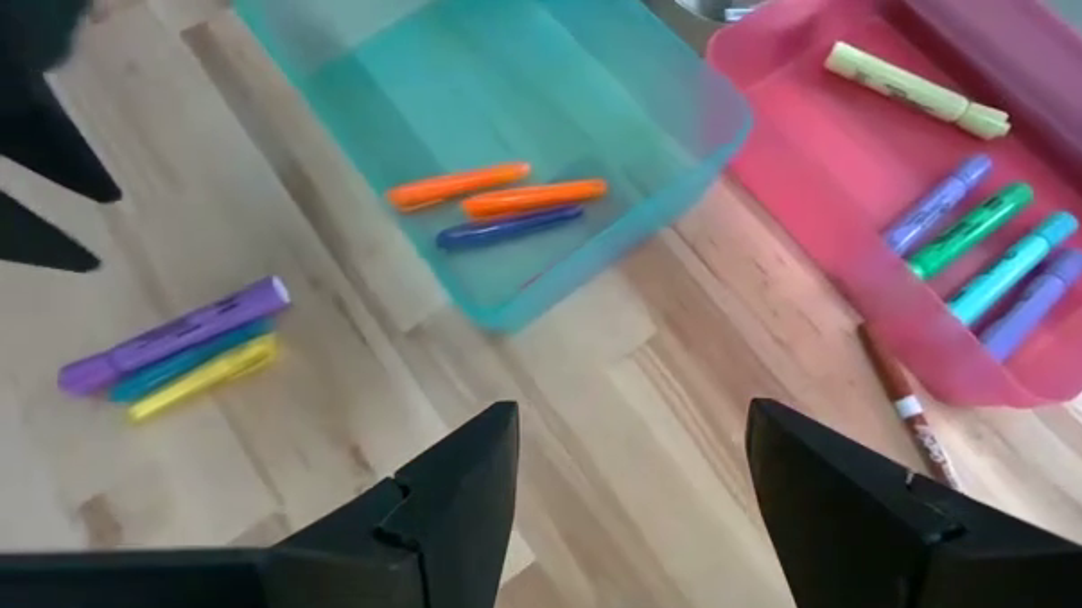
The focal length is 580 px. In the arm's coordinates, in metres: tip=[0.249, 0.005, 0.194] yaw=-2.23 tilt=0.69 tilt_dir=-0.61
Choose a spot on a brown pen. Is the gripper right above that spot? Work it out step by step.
Brown pen: pixel (901, 411)
Where the gripper would land: (619, 486)
Gap right in the image ≈ 0.155 m
Gap up in the image ≈ 0.039 m
Image right, in the arm's axes = (cos(yaw), sin(yaw)) = (cos(-2.23), sin(-2.23)) = (-0.612, -0.790)
Image up, in the arm's axes = (-sin(yaw), cos(yaw)) = (0.790, -0.612)
Move = gap right · image right + gap up · image up = 0.155 · (-0.612, -0.790) + 0.039 · (0.790, -0.612) = (-0.064, -0.146) m
New position = tip + move = (0.249, 0.005) + (-0.064, -0.146) = (0.185, -0.141) m
Distance to move = √((-0.064)² + (-0.146)²) = 0.159 m
Lined up (within 0.02 m)? 0.159 ≥ 0.02, so no
